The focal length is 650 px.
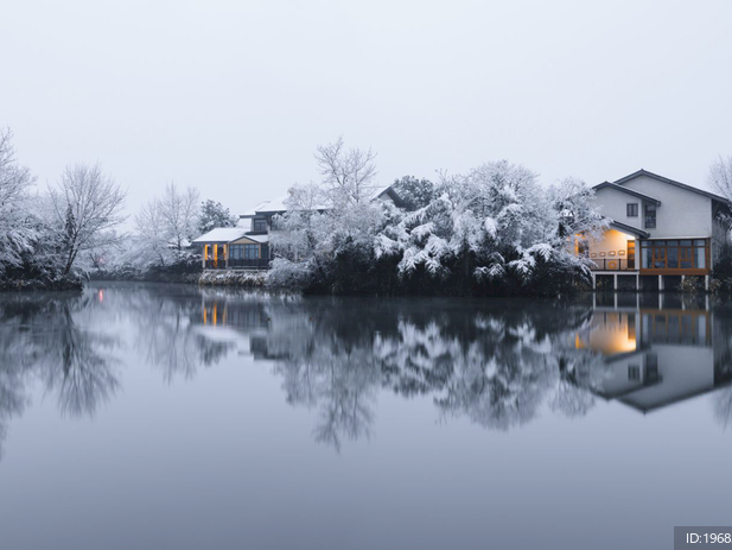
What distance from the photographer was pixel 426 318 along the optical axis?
52.2 ft

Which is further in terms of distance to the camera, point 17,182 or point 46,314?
point 17,182

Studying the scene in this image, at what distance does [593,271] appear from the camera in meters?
33.5

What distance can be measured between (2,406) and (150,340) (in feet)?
19.5

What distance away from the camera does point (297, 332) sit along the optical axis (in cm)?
1308

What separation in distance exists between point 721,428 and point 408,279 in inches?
850

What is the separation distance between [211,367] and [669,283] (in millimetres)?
30520

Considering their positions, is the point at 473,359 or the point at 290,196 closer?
the point at 473,359

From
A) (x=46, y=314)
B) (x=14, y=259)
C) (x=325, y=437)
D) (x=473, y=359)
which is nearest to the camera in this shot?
(x=325, y=437)

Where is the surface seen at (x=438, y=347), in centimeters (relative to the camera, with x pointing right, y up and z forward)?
(114, -115, 1041)

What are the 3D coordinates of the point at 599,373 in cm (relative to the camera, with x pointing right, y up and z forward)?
(287, -121, 811)

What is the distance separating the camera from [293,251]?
3132 centimetres

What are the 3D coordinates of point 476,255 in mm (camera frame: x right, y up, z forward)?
(4381, 755, 26185)

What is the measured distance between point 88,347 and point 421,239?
17851 mm

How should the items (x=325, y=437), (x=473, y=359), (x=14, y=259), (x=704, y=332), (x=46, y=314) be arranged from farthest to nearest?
(x=14, y=259), (x=46, y=314), (x=704, y=332), (x=473, y=359), (x=325, y=437)

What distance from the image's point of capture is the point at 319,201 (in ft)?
105

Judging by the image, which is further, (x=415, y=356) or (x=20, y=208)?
(x=20, y=208)

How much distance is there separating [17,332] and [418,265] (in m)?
16.8

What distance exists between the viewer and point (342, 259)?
1123 inches

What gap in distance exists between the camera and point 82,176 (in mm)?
36819

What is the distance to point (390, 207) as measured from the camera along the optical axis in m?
29.1

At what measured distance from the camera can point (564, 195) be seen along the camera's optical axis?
3061 cm

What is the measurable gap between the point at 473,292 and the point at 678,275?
1304cm
